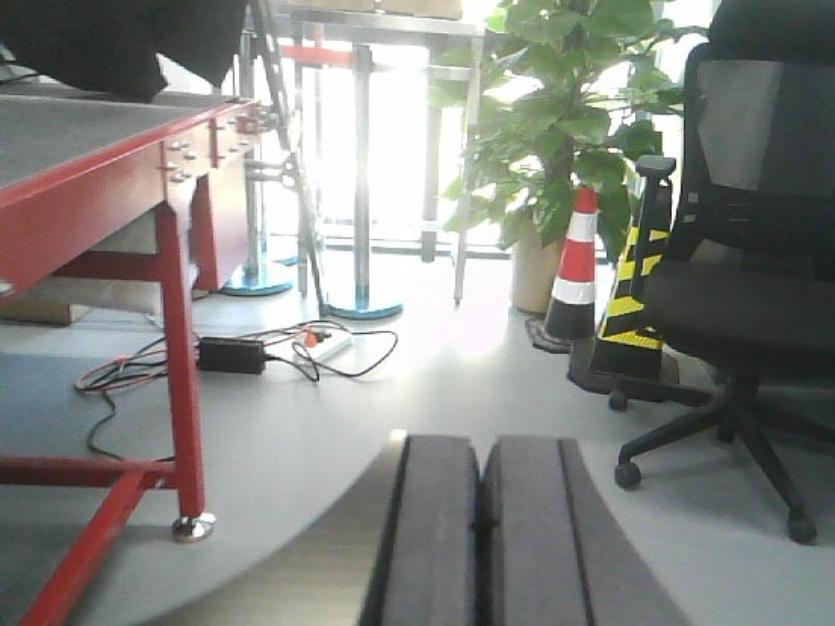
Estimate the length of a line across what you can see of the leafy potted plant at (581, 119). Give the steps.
Actual size ≈ 59.9 cm
Opposite edges: (482, 97), (660, 138)
Size in the image = √((660 - 482)² + (138 - 97)²) = 183 px
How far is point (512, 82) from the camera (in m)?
2.490
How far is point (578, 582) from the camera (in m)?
0.082
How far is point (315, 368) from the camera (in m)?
2.054
